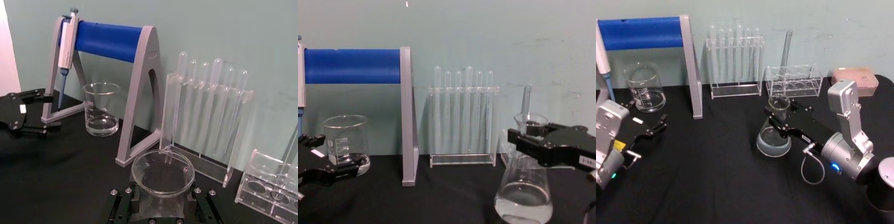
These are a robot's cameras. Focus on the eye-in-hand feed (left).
The pipette @ (67, 44) or the point at (234, 108): which one is nearer the camera?
A) the point at (234, 108) B) the pipette @ (67, 44)
A
What's the range from the camera to the point at (39, 23)?
A) 76.4 cm B) 38.7 cm
A
Work out how far the point at (258, 57) is from the camera's viewpoint.
A) 36.7 cm B) 147.4 cm C) 73.6 cm
A
What is the true 3D distance from the pipette @ (67, 44) to the point at (268, 114)?
A) 6.2 cm B) 44.7 cm C) 11.9 cm D) 23.1 cm
B
Say which is more distant from the camera: the point at (243, 26) or the point at (152, 200).
A) the point at (243, 26) B) the point at (152, 200)
A
At what distance from the camera does the point at (177, 23) appear?
A) 153.8 cm B) 44.1 cm C) 82.4 cm
B
I'd like the distance from the camera to the point at (268, 114).
A) 6.7 cm B) 12.0 cm C) 21.5 cm D) 38.6 cm
D
What is the Euclidean distance between the point at (243, 26) and the point at (234, 108)?
A) 7.7 cm B) 3.9 cm C) 15.1 cm
C
